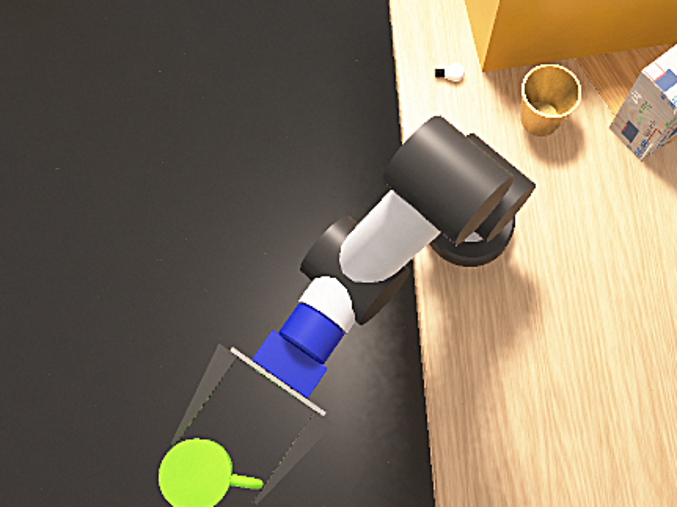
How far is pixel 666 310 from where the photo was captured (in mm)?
1238

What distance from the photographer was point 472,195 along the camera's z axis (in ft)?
2.980

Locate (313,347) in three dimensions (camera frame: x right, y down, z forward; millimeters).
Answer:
(-28, 108, 1099)

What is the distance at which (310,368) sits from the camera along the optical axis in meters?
1.112

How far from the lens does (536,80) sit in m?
1.278

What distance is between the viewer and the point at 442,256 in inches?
49.50

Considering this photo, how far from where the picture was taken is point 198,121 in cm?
236.7

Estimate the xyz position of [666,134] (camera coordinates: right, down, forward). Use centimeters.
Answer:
(43.8, -15.9, 124.4)

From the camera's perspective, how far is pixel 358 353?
7.164 ft

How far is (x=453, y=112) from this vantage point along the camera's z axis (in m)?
1.330

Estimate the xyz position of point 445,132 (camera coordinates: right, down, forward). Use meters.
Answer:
(0.106, -0.120, 0.934)

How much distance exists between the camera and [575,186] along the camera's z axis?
50.89 inches
